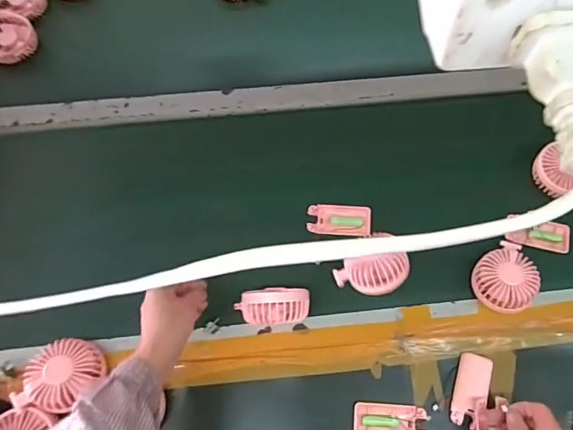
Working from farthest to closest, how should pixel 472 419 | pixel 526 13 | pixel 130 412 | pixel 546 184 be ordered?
pixel 546 184 → pixel 472 419 → pixel 130 412 → pixel 526 13

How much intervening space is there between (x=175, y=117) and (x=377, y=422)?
582 mm

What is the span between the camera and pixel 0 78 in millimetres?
871

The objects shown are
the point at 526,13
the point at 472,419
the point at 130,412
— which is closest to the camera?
the point at 526,13

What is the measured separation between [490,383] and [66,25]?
97.8 centimetres

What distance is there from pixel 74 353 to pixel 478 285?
0.553 meters

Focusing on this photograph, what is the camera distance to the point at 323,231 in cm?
69.1

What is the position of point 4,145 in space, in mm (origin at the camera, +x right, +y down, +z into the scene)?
(-464, -115, 807)

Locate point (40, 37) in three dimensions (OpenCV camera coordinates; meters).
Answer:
(-0.460, -0.336, 0.912)

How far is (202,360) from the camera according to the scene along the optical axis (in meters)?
0.641

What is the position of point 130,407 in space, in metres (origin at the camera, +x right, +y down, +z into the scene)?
(-0.138, 0.174, 0.419)

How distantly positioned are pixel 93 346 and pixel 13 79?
54.0 centimetres

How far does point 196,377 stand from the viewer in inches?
25.08

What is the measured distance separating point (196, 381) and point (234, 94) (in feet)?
1.536

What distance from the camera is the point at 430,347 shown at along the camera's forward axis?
0.620m

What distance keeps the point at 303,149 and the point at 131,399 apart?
0.527m

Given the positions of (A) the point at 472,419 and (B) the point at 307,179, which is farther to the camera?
(B) the point at 307,179

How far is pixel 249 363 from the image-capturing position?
0.650m

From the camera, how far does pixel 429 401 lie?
0.593m

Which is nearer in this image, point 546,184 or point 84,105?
point 546,184

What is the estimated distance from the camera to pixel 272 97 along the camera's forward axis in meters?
0.791

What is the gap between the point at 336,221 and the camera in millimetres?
689

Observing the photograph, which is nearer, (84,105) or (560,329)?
(560,329)
